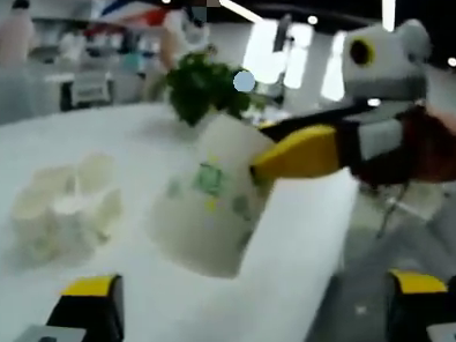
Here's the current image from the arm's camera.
[request] With one ping from a sonar on the camera, would it pick up the echo off the green plant after the one off the paper cup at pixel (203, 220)?
[reply] yes
[request] After mirroring the image left-to-right, which would appear higher, the paper cup or the green plant?
[reply] the green plant
[request] Treating the picture as a map oriented with north at the top, which is further south: the paper cup or the green plant?
[reply] the paper cup
[request] If the paper cup were picked up and set down right beside the green plant, would it have moved mostly toward the camera or away from the camera?
[reply] away from the camera
